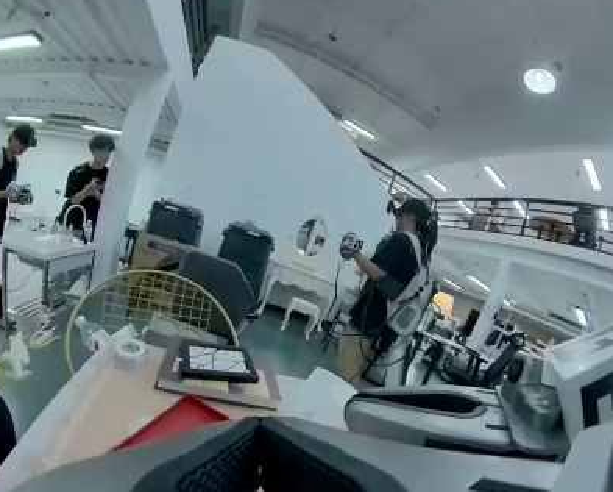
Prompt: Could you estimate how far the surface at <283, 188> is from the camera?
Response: around 10.4 feet

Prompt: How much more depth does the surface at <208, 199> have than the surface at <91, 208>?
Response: around 3.6 feet

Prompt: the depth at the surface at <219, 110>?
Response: around 9.3 feet

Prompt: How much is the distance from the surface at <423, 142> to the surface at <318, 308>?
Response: around 15.6 feet

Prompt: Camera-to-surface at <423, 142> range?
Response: around 17.7 feet

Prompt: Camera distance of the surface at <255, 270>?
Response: around 8.4 feet

